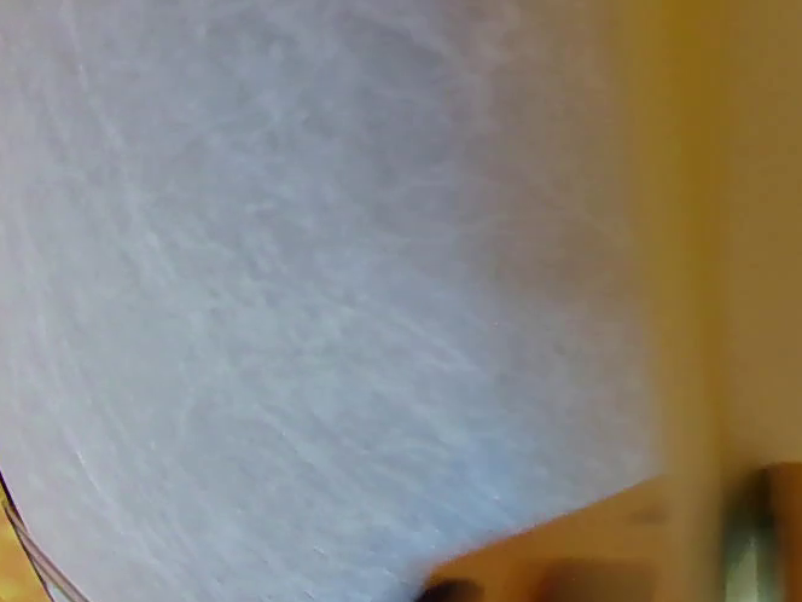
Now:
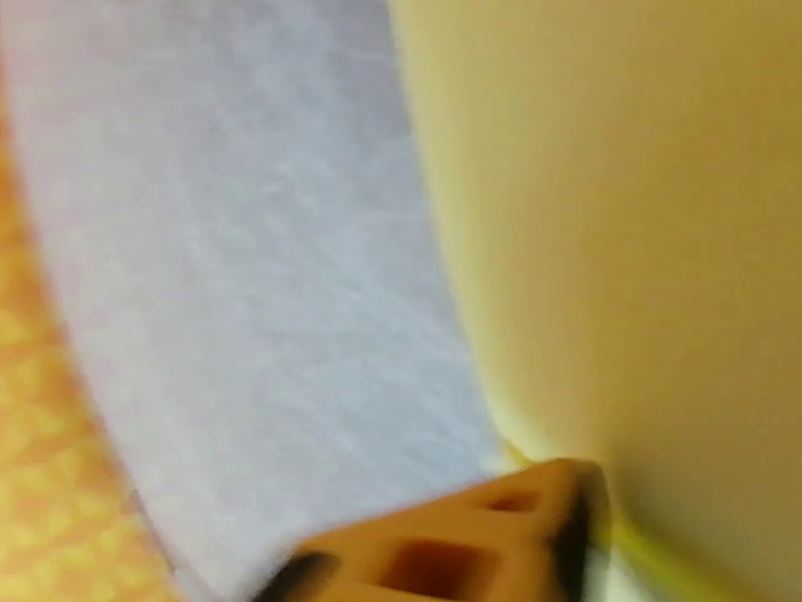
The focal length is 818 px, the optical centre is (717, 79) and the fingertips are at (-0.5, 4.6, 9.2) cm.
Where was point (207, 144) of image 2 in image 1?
[181, 158]
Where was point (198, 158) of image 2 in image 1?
[167, 171]
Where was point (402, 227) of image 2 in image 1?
[420, 250]
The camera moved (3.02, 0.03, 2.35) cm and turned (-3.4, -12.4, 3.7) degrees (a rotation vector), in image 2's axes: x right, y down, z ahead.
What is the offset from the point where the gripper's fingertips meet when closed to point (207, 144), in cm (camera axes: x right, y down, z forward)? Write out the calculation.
In image 1: (181, 158)
Lens distortion: small
Without the rotation = (181, 158) rotated by (3.4, 12.4, -3.7) degrees = (411, 129)
Parallax in x = 411 - 207 = 204 px
Pixels from centre = 411 - 717 = -306 px
Depth = (focal length * move right - pixels from centre * move ahead) / parallax = (818 * 3.02 - (-306) * 2.35) / 204 = (2470.36 - (-719.1)) / 204 = 3189.46 / 204 = 15.6 cm
Right of the camera ~ -11.6 cm
Down from the camera ~ 1.5 cm
From the fingertips = (right, down, depth) - fingertips = (-11.6, 1.5, 15.6) - (-0.5, 4.6, 9.2) = (-11.1, -3.1, 6.4) cm
Between the fingers? no
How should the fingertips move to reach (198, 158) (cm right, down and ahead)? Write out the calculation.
In image 1: (167, 171)
Lens distortion: small
Without the rotation = (167, 171) rotated by (3.4, 12.4, -3.7) degrees = (401, 141)
Parallax in x = 401 - 198 = 203 px
Pixels from centre = 401 - 717 = -316 px
Depth = (focal length * move right - pixels from centre * move ahead) / parallax = (818 * 3.02 - (-316) * 2.35) / 203 = (2470.36 - (-742.6)) / 203 = 3212.96 / 203 = 15.8 cm
Right of the camera ~ -12.0 cm
Down from the camera ~ 1.8 cm
From the fingertips = (right, down, depth) - fingertips = (-12.0, 1.8, 15.8) - (-0.5, 4.6, 9.2) = (-11.5, -2.8, 6.6) cm
Between the fingers? no
